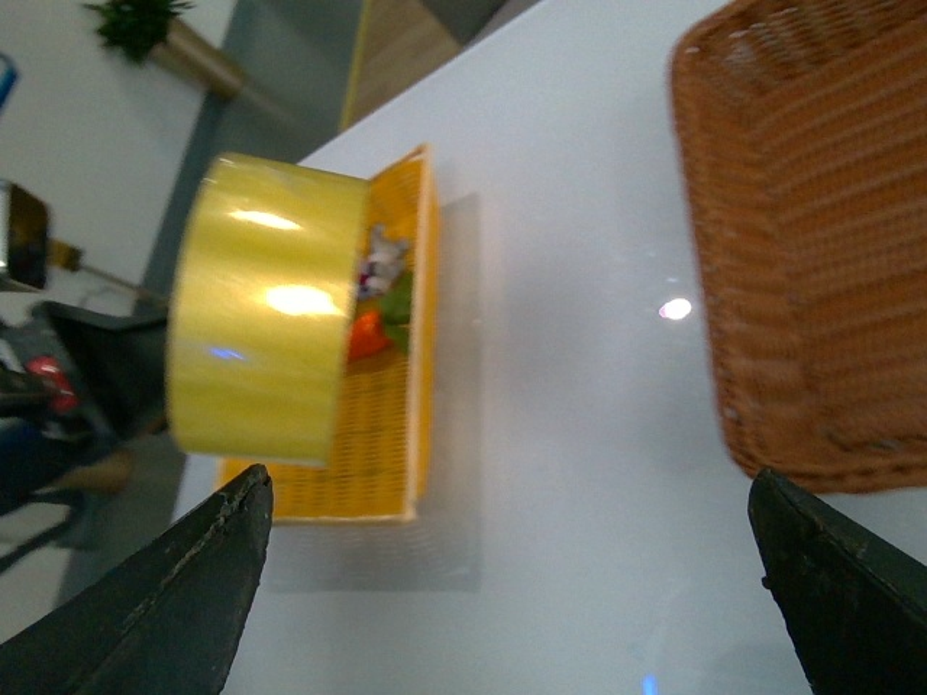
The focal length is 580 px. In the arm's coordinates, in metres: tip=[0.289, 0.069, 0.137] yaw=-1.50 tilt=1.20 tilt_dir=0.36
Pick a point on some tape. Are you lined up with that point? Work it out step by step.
Tape: pixel (262, 333)
Going straight down, the gripper lands at: (804, 650)
Offset right in the image ≈ -0.072 m
Offset up in the image ≈ 0.055 m
Image right, in the arm's axes = (cos(yaw), sin(yaw)) = (cos(-1.50), sin(-1.50)) = (0.071, -0.997)
Image up, in the arm's axes = (-sin(yaw), cos(yaw)) = (0.997, 0.071)
Move = offset right × image right + offset up × image up = -0.072 × (0.071, -0.997) + 0.055 × (0.997, 0.071) = (0.050, 0.076) m
New position = tip + move = (0.289, 0.069) + (0.050, 0.076) = (0.339, 0.145) m
Distance to move = √(0.050² + 0.076²) = 0.091 m
Lined up (within 0.02 m)? 0.091 ≥ 0.02, so no
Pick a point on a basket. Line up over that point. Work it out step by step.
Basket: pixel (810, 246)
Going straight down, the gripper lands at: (804, 650)
Offset right in the image ≈ 0.073 m
Offset up in the image ≈ 0.221 m
Image right, in the arm's axes = (cos(yaw), sin(yaw)) = (cos(-1.50), sin(-1.50)) = (0.071, -0.997)
Image up, in the arm's axes = (-sin(yaw), cos(yaw)) = (0.997, 0.071)
Move = offset right × image right + offset up × image up = 0.073 × (0.071, -0.997) + 0.221 × (0.997, 0.071) = (0.226, -0.057) m
New position = tip + move = (0.289, 0.069) + (0.226, -0.057) = (0.515, 0.012) m
Distance to move = √(0.226² + (-0.057)²) = 0.233 m
Lined up before moving (within 0.02 m)? 0.233 ≥ 0.02, so no
